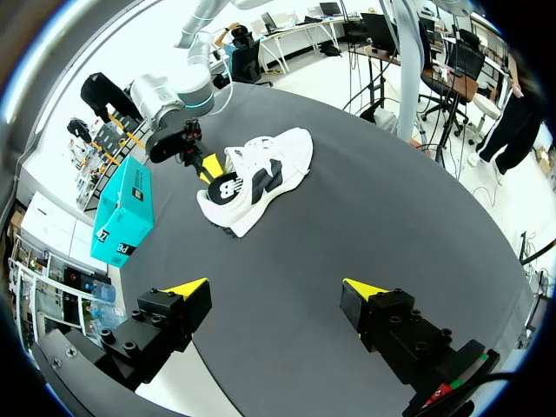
The difference in camera distance, pixel (234, 286) minus pixel (283, 321), is 60 millimeters.
distance from pixel (148, 110) to pixel (354, 107) is roughly 1792 millimeters
Relative to the camera, pixel (221, 268) sits at a depth of 364 millimeters.
